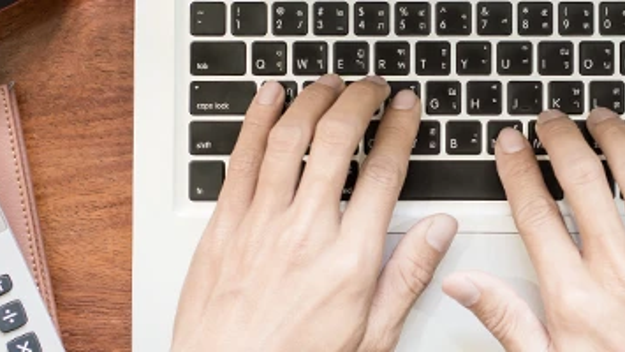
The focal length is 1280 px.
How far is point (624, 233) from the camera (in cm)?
58.9
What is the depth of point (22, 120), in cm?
63.1
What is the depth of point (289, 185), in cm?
60.2
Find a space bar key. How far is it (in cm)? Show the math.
Pixel: (453, 182)
Endpoints: (404, 180), (500, 182)
Size in the image = sqrt((500 - 404)**2 + (182 - 180)**2) = 96 px
Physical size ~ 4.5 cm
Distance from the camera = focal length * physical size / size in the image = 1280 * 4.5 / 96 = 60.0 cm
